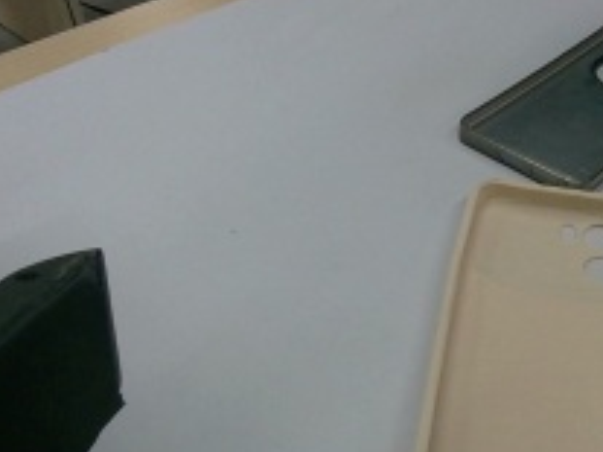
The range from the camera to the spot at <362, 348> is 24 cm.
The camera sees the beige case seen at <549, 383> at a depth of 22 cm.
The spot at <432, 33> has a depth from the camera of 43 cm.
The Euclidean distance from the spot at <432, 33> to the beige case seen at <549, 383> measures 29 cm.
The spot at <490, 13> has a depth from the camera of 45 cm.
